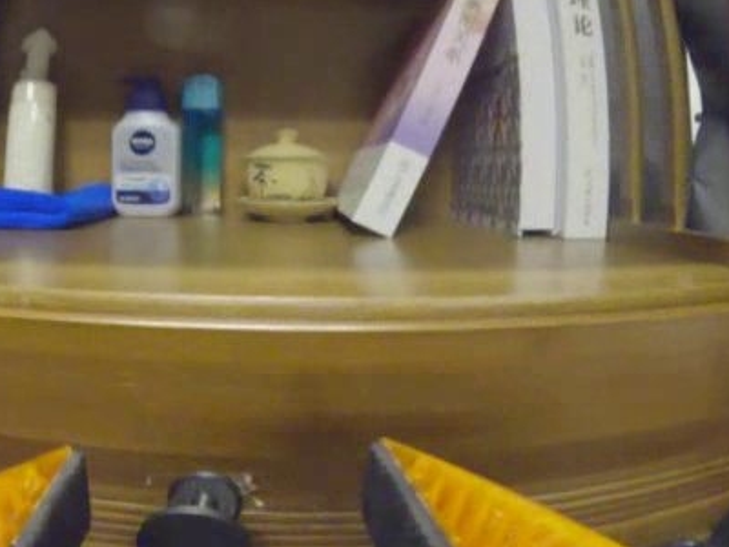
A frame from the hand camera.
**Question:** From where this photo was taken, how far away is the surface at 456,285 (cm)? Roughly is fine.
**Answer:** 24 cm

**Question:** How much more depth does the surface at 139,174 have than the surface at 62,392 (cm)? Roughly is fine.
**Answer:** 27 cm

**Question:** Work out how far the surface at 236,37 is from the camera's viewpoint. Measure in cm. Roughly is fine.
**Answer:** 49 cm

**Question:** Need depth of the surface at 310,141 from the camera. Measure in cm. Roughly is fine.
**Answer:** 52 cm

